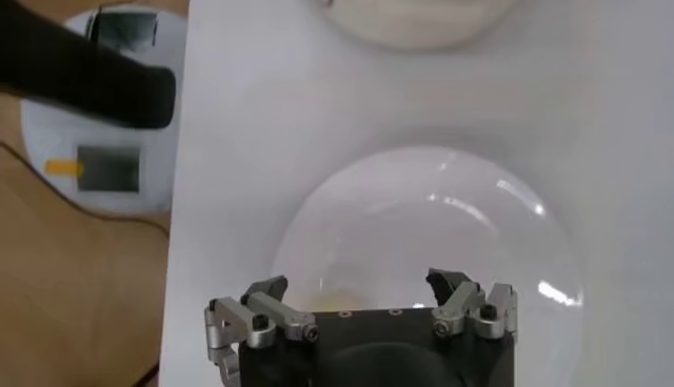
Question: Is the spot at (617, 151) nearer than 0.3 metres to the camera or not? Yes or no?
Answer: no

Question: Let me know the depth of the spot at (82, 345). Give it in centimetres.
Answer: 107.9

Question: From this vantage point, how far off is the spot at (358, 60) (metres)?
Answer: 0.400

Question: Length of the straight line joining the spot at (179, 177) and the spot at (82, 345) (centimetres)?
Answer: 106.3

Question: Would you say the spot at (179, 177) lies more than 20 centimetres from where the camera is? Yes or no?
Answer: yes

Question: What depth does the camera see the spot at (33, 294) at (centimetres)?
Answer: 109.1

